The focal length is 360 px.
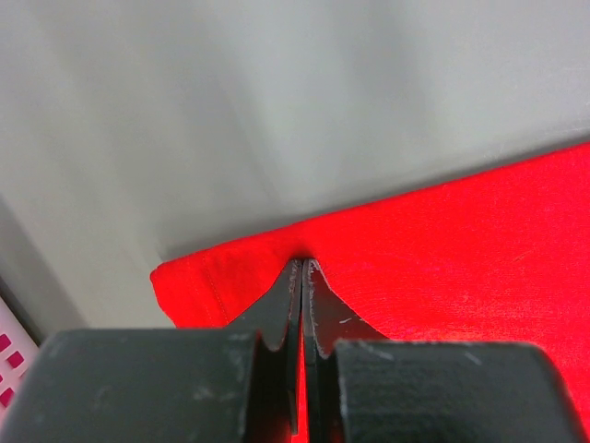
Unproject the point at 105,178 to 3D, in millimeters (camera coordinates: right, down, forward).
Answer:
(-83, -19, 153)

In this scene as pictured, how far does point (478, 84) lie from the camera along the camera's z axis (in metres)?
0.117

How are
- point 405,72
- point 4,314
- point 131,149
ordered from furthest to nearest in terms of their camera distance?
1. point 4,314
2. point 131,149
3. point 405,72

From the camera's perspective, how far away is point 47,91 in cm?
14.3

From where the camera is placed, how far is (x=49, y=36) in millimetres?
134

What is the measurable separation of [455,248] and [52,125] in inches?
6.72

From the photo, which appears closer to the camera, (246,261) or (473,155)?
(473,155)

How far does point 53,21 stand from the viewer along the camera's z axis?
0.132m

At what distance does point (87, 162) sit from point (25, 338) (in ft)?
0.338

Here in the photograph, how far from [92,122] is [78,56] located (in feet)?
0.079

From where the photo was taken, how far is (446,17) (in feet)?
0.366

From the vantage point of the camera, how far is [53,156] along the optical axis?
0.153 m

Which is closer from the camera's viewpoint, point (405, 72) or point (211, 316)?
point (405, 72)

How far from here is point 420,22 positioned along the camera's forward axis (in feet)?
0.372

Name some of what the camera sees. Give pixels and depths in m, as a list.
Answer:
- red hem [213, 278]: 0.155 m

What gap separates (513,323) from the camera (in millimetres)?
146

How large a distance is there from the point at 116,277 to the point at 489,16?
0.597 feet

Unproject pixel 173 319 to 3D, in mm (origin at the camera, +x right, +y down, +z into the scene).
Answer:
(-57, 44, 162)
